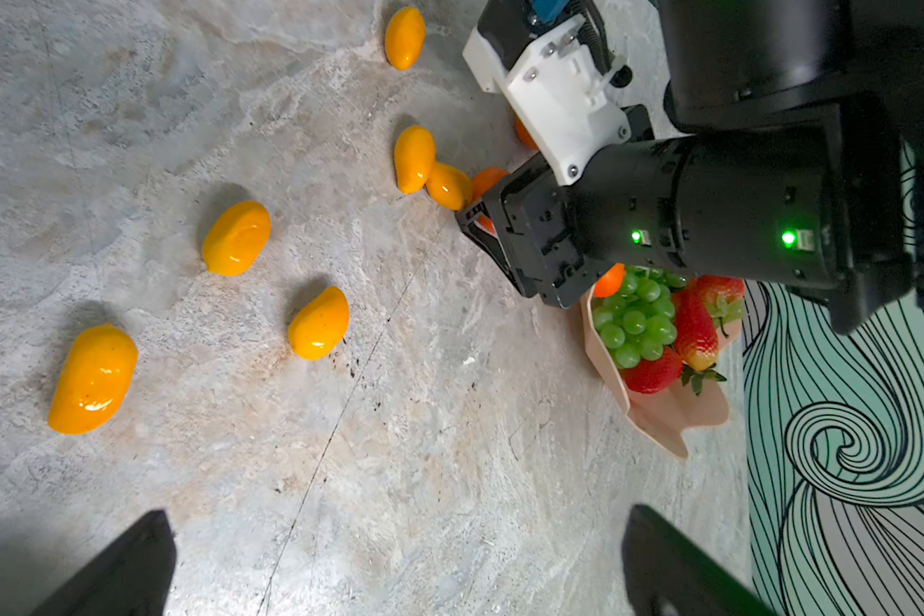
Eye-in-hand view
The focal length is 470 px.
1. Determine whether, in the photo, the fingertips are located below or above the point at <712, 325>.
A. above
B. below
B.
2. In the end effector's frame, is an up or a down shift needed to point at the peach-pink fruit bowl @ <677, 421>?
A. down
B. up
A.
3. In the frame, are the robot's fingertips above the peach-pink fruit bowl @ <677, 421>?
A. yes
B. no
B.
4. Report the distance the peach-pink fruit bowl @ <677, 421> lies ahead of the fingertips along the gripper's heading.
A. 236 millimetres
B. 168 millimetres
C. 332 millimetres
A.
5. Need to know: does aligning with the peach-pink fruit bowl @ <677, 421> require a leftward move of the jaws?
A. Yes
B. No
B.
